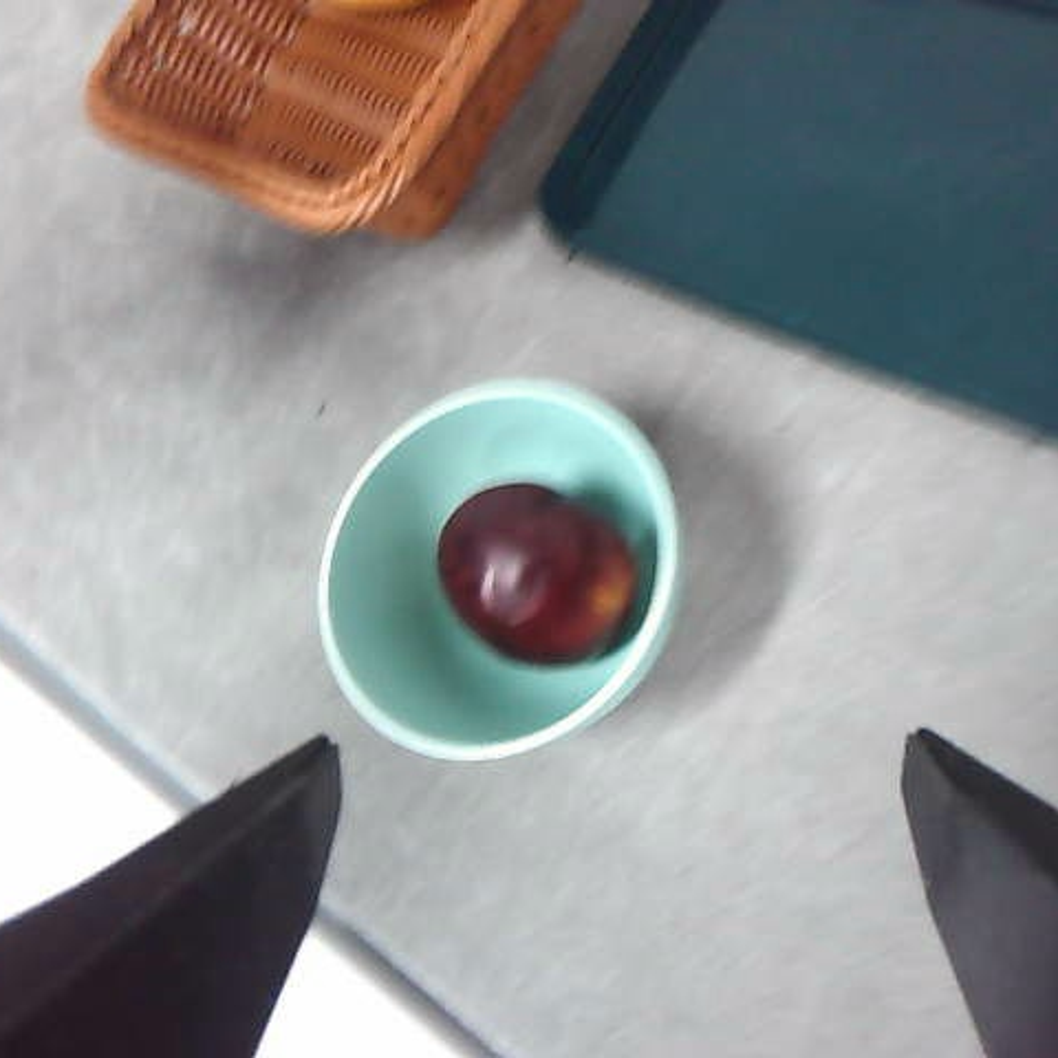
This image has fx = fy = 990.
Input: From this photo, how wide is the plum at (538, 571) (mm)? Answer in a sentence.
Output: Width-wise, the plum at (538, 571) comes in at 64 mm.
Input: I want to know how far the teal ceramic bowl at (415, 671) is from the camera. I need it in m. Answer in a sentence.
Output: The distance between the lens and the teal ceramic bowl at (415, 671) is 0.34 m.
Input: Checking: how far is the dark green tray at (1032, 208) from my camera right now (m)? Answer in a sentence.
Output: Relative to the camera, the dark green tray at (1032, 208) sits at a depth of 0.34 m.
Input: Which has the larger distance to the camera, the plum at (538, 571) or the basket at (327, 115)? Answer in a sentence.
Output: Of the plum at (538, 571) and the basket at (327, 115), the more remote from the camera is the basket.
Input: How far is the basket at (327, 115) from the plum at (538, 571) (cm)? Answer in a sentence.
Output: The distance separating the basket at (327, 115) and the plum at (538, 571) is roughly 28 cm.
